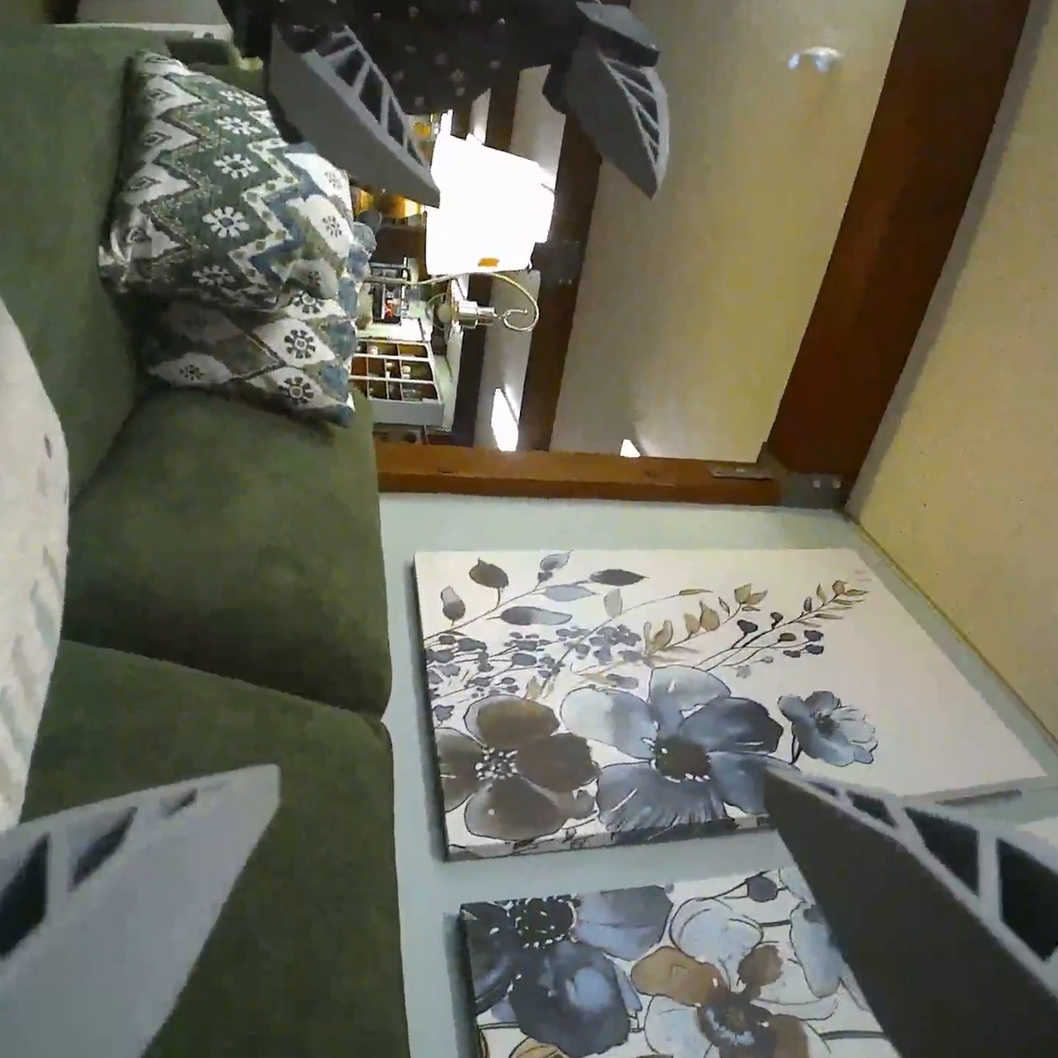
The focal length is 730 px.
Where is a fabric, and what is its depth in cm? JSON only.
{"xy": [24, 105], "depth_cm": 64.3}
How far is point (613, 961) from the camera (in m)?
1.004
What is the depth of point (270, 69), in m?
0.202
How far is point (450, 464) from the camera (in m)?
2.113
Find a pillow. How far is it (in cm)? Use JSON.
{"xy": [231, 214], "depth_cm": 95.8}
